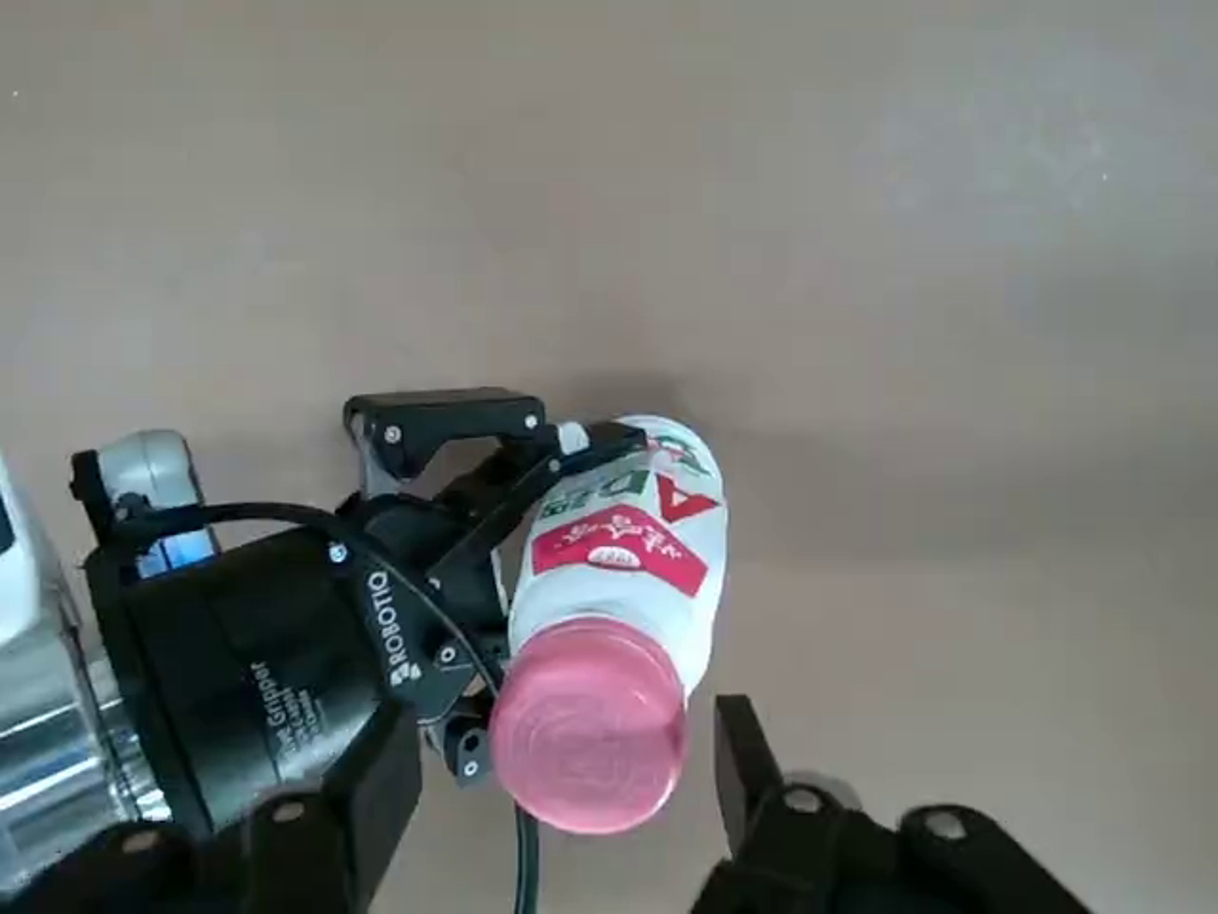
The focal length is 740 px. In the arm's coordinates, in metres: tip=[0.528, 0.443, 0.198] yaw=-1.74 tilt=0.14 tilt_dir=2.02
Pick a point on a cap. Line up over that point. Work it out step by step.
Cap: pixel (585, 726)
Where the gripper would land: (571, 718)
Offset right in the picture ≈ 0.004 m
Offset up in the picture ≈ 0.004 m
Picture right, in the arm's axes = (cos(yaw), sin(yaw)) = (cos(-1.74), sin(-1.74)) = (-0.168, -0.986)
Picture up, in the arm's axes = (-sin(yaw), cos(yaw)) = (0.986, -0.168)
Move = offset right * picture right + offset up * picture up = 0.004 * (-0.168, -0.986) + 0.004 * (0.986, -0.168) = (0.003, -0.005) m
Goal = tip + move = (0.528, 0.443) + (0.003, -0.005) = (0.531, 0.438) m
Length of the move = sqrt(0.003^2 + (-0.005)^2) = 0.006 m
Lined up to begin with (within 0.02 m)? 0.006 < 0.02, so yes
